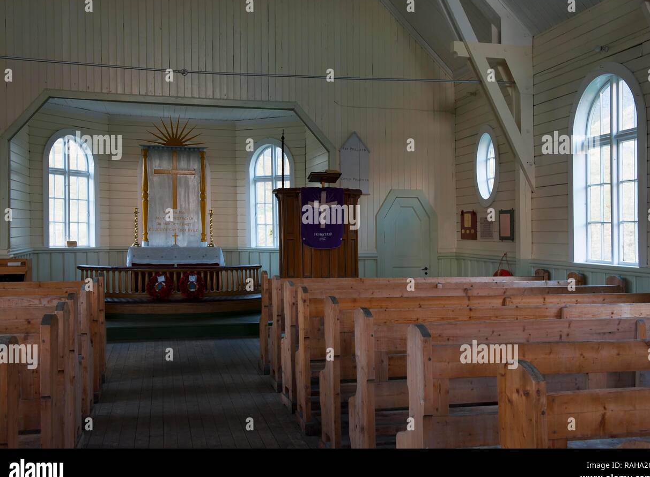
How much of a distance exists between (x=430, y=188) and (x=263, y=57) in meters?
3.40

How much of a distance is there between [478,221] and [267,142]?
5116mm

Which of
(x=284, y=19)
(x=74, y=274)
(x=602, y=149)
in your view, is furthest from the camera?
(x=74, y=274)

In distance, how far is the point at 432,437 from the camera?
2260mm

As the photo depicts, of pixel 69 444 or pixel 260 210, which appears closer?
pixel 69 444

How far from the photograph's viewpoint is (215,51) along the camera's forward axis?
9.44 metres

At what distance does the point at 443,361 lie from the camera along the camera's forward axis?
2338 mm

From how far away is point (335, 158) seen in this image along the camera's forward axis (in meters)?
9.90

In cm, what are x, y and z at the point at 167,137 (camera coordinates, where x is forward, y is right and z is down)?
(1272, -318, -205)

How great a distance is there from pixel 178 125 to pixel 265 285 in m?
7.75

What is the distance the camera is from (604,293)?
15.7ft

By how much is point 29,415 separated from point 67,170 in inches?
389

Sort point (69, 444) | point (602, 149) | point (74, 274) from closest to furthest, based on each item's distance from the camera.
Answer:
point (69, 444)
point (602, 149)
point (74, 274)

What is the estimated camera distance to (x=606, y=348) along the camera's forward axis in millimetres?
2300

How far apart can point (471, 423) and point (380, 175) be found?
8050mm

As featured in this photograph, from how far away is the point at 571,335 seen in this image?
3.09m

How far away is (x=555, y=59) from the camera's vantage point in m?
7.70

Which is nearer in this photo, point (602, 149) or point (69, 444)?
point (69, 444)

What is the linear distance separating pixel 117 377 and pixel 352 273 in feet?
11.0

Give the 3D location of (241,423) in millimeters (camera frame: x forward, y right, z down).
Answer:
(4365, -579, 1281)

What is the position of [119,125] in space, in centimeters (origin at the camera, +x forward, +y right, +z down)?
(1269, -413, -228)

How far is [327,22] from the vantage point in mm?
9956
